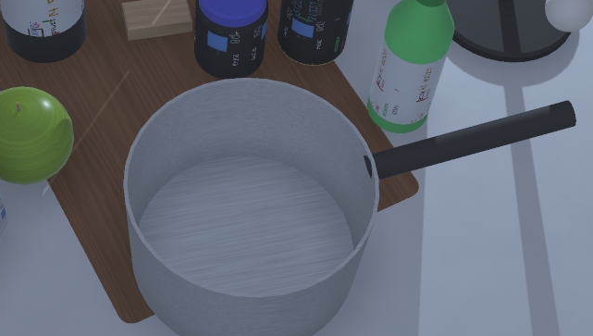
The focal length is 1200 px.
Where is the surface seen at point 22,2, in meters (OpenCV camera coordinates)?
(-0.239, -0.144, 1.045)

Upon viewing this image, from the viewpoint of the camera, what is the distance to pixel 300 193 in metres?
1.063

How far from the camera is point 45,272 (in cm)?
100.6

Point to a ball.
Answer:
[569, 7]

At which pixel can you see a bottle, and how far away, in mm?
[413, 55], 1013 mm

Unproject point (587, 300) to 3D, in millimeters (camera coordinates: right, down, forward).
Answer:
(253, 115, 1038)

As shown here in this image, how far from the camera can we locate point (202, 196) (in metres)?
1.053

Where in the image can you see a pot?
(268, 206)

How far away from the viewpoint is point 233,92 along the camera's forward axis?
0.997m

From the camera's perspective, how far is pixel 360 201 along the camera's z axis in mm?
1002

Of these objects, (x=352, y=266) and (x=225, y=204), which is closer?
(x=352, y=266)

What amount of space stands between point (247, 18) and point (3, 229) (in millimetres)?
278

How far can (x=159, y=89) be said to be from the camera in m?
1.114

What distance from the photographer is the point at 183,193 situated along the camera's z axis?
41.45 inches

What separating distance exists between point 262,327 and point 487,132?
23.7cm

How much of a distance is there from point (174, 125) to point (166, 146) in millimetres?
24

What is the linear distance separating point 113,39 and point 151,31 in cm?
3.8

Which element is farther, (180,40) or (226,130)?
(180,40)

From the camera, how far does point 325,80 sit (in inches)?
44.76
